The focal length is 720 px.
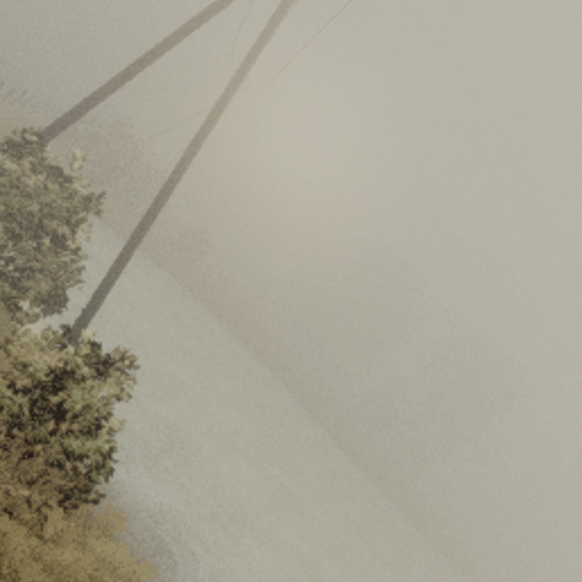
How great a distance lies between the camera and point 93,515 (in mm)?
11333

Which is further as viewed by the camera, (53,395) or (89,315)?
(89,315)

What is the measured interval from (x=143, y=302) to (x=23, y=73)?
3236 centimetres

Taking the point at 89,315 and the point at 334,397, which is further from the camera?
the point at 334,397

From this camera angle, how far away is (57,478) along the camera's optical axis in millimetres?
10219

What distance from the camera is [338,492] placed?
33873mm

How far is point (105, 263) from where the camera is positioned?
93.8ft

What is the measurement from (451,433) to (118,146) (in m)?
34.4

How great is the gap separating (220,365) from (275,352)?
71.6 feet

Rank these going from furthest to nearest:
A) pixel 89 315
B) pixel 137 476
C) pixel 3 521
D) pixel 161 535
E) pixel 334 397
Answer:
pixel 334 397, pixel 89 315, pixel 137 476, pixel 161 535, pixel 3 521

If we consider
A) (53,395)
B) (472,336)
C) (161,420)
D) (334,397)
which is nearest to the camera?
(53,395)

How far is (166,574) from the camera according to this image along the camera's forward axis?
11.9 m

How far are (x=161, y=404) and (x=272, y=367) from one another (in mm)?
27601

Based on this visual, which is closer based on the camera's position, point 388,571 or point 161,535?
point 161,535

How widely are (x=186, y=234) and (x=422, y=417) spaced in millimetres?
26799

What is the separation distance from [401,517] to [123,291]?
27.1m

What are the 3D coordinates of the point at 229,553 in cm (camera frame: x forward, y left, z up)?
(1534, 123, -559)

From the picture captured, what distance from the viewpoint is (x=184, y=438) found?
19347 millimetres
